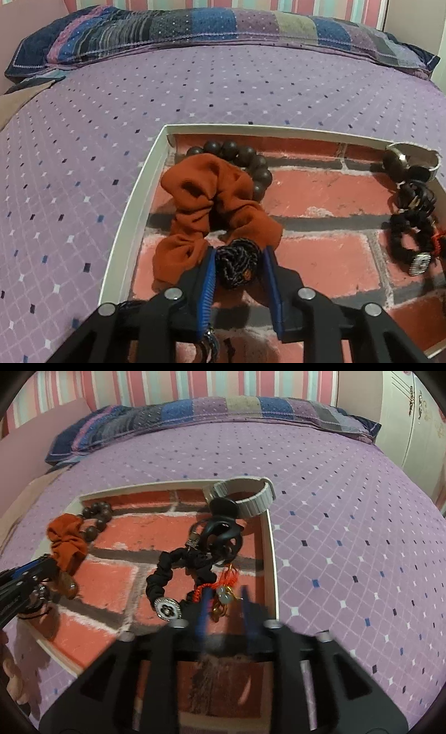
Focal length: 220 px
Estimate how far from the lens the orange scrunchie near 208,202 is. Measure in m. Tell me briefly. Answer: It's 0.153 m away.
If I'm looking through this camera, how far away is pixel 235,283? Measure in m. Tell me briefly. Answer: It's 0.111 m away.
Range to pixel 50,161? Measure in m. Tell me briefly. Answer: 0.256 m, roughly.
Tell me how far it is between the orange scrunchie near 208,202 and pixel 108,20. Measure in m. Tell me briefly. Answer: I get 1.225 m.
